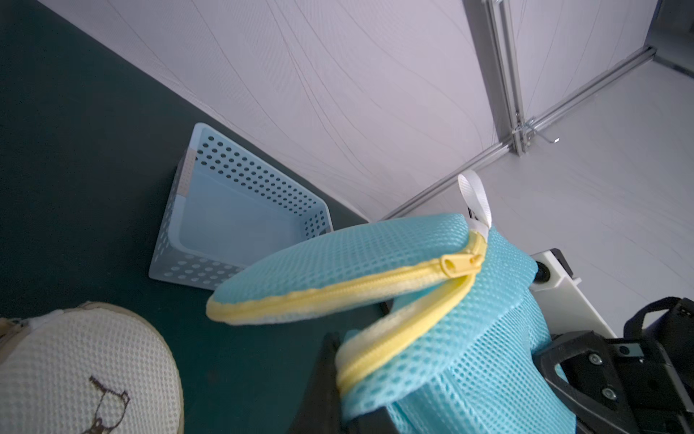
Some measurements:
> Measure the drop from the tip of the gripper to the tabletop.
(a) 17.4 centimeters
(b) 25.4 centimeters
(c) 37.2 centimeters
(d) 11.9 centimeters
b
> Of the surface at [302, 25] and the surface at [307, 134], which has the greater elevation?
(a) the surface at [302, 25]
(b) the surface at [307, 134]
a
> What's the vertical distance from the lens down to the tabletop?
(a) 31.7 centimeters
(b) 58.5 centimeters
a
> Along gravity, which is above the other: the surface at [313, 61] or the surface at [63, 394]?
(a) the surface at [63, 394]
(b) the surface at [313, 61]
b
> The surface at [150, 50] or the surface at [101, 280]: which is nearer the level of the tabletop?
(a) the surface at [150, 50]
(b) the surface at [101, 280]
b
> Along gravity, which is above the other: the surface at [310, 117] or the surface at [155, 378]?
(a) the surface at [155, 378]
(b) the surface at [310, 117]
b
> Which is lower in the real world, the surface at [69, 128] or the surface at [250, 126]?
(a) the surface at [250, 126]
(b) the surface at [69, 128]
b
